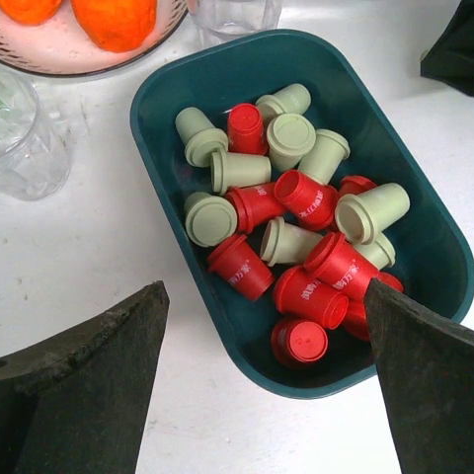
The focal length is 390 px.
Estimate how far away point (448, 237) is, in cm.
24.6
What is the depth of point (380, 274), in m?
0.259
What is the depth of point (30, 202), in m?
0.304
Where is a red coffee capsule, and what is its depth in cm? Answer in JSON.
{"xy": [233, 261], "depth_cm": 26.5}
